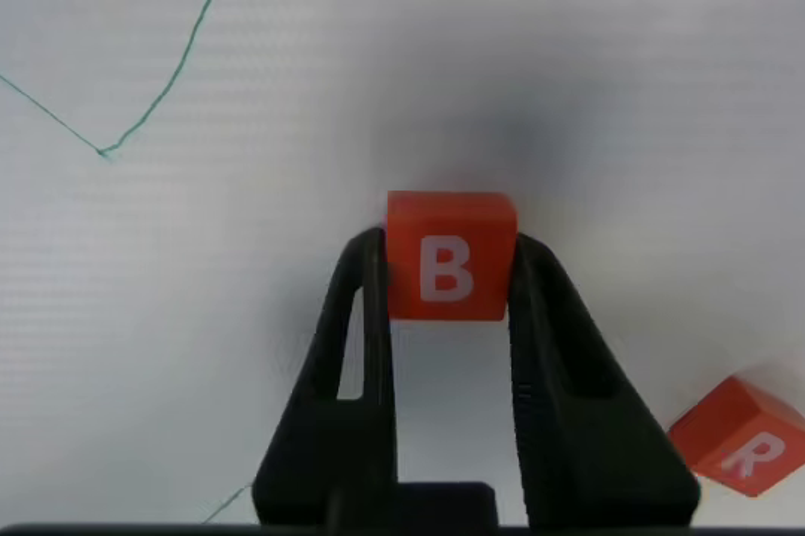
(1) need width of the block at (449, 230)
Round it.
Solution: It's about 3 cm across.
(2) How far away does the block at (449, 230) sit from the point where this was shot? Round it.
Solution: I'd say 11 cm.
